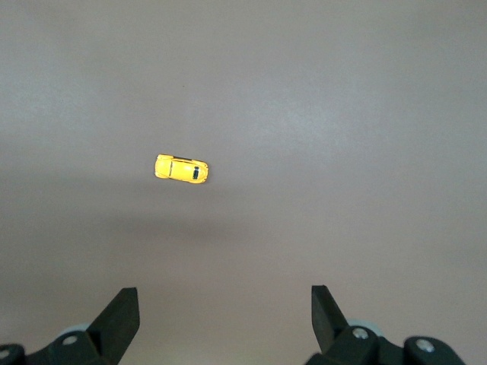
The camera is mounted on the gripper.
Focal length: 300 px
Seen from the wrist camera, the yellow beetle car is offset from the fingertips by 12 centimeters left.
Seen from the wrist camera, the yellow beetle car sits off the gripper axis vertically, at 4 centimeters up.
